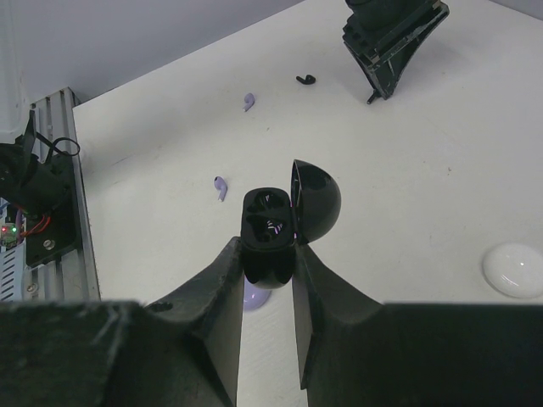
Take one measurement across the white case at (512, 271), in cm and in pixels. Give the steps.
Real size ≈ 4.8 cm
Edge pixels: (512, 243), (512, 297)
Size in pixels = 297 - 243 = 54 px
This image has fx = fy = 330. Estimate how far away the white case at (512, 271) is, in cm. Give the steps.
Depth = focal length * real size / size in pixels = 330 * 4.8 / 54 = 29.3 cm
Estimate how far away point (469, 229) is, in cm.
32.4
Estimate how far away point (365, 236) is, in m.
0.342
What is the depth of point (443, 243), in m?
0.322
